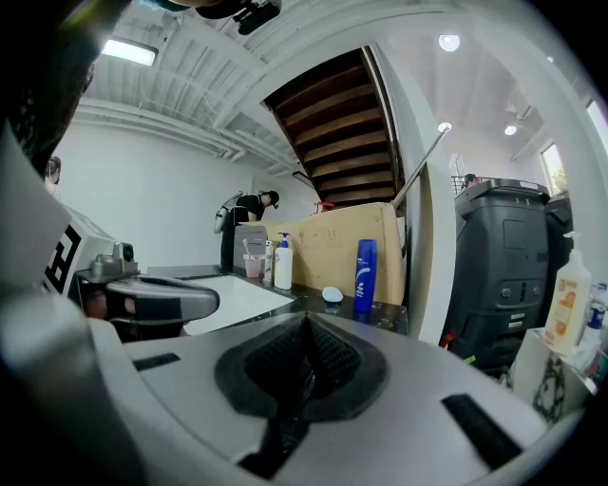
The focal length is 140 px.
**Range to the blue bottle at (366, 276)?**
0.32 m

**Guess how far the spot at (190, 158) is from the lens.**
1.86 m

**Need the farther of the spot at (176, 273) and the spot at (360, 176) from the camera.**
The spot at (360, 176)

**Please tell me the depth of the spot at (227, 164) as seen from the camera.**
2.43 m

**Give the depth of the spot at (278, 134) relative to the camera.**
1.98 m

